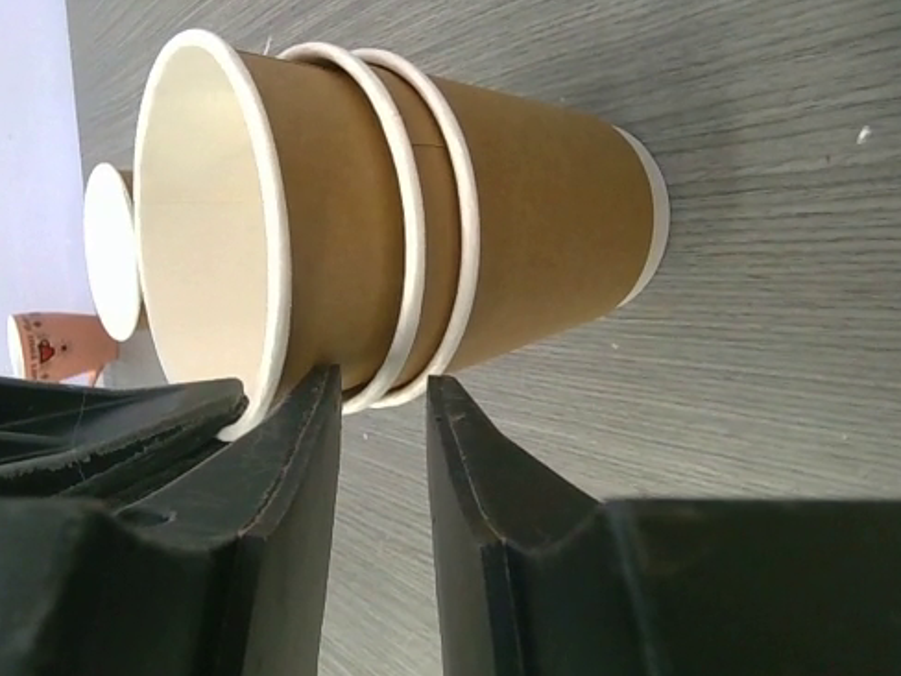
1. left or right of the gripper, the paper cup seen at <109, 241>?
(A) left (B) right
(A) left
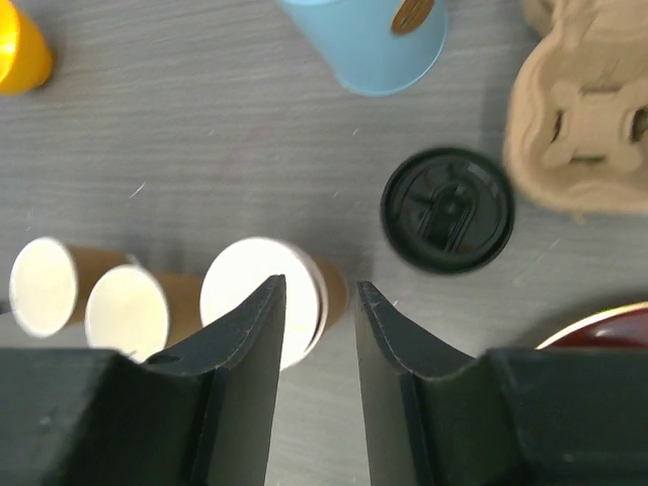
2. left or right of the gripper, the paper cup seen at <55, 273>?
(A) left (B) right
(A) left
